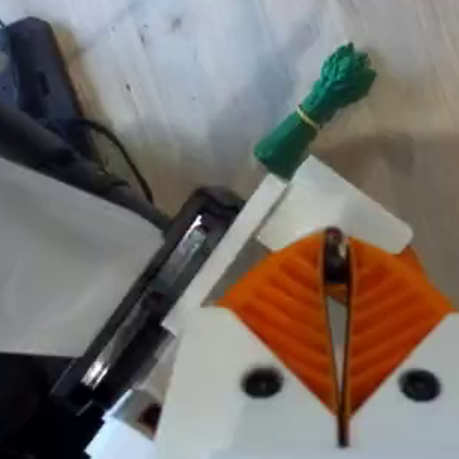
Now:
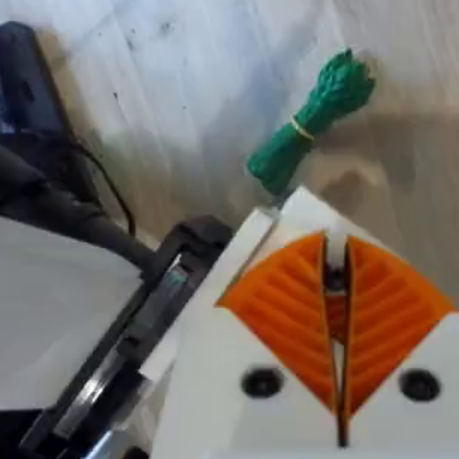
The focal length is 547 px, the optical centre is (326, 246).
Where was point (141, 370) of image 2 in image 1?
[163, 322]
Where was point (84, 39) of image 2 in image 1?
[98, 34]
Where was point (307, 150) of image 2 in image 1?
[311, 138]
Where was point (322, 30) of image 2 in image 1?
[325, 25]
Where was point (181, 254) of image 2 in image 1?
[201, 216]
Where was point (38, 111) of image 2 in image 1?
[53, 102]
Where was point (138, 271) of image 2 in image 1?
[159, 231]
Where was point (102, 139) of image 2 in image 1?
[115, 129]
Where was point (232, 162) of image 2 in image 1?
[239, 149]
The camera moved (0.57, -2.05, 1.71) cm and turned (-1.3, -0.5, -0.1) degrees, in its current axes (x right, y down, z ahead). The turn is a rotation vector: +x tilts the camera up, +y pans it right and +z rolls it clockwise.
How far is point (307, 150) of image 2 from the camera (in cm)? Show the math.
Match in image 1: (311, 138)
Lens distortion: small
Without the rotation = (311, 138) rotated by (1.3, 0.5, 0.1) degrees = (316, 125)
Disparity in y = 125 - 150 = -25 px
Pixels from centre = 125 - 246 = -121 px
Depth = (focal length * move down - pixels from centre * move ahead) / disparity = (547 * (-2.05) - (-121) * 1.71) / (-25) = (-1121.35 - (-206.91)) / (-25) = -914.44 / (-25) = 36.6 cm
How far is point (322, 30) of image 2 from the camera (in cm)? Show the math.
Match in image 1: (325, 25)
Lens distortion: small
Without the rotation = (325, 25) rotated by (1.3, 0.5, 0.1) degrees = (330, 10)
Disparity in y = 10 - 30 = -20 px
Pixels from centre = 10 - 246 = -236 px
Depth = (focal length * move down - pixels from centre * move ahead) / disparity = (547 * (-2.05) - (-236) * 1.71) / (-20) = (-1121.35 - (-403.56)) / (-20) = -717.79 / (-20) = 35.9 cm
